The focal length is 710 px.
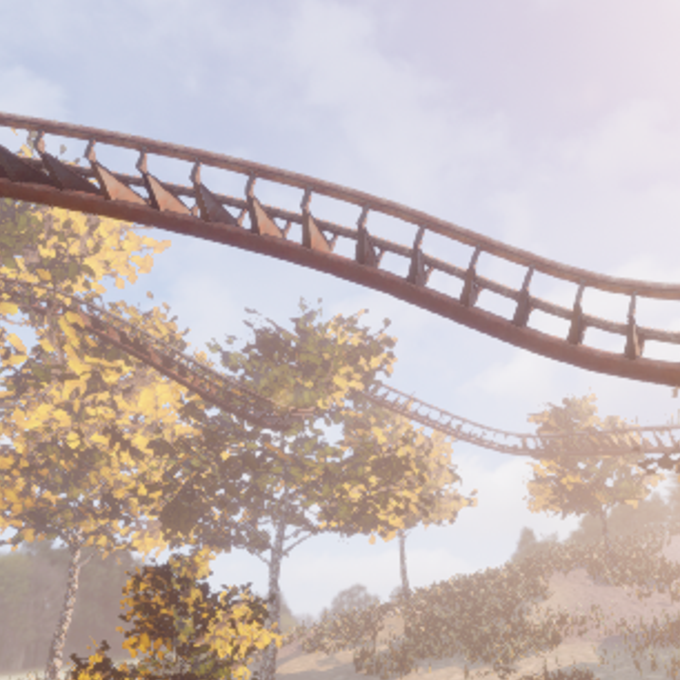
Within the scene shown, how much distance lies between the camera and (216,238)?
12.0 metres

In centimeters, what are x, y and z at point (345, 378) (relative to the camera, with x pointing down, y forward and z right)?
(198, 4020, 50)

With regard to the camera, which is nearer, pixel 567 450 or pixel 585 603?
pixel 585 603

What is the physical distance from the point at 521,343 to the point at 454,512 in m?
43.3

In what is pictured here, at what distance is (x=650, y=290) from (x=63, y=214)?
1660 inches

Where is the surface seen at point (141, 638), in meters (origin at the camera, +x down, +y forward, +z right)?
(7.42, 19.52, -4.88)

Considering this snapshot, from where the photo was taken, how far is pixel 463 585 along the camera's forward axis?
5159cm

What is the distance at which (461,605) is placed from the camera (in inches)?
1886

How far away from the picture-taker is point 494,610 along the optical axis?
1816 inches

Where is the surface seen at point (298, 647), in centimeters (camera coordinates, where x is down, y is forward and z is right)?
(1949, 4860, -230)

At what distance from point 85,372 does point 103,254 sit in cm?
1065

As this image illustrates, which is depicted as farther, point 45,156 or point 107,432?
point 107,432

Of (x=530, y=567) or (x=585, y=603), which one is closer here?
(x=585, y=603)

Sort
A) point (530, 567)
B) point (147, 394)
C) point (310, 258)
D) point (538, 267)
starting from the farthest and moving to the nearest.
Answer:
point (530, 567) → point (147, 394) → point (310, 258) → point (538, 267)

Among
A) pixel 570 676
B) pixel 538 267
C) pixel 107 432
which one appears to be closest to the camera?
pixel 538 267

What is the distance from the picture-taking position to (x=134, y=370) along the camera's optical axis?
164 ft

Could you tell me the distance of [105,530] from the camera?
5338 centimetres

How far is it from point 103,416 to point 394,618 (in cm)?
2396

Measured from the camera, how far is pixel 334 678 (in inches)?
1589

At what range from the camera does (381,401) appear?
171ft

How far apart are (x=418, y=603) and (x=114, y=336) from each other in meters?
26.7

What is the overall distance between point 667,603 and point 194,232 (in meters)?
40.2

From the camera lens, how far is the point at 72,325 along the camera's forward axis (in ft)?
132
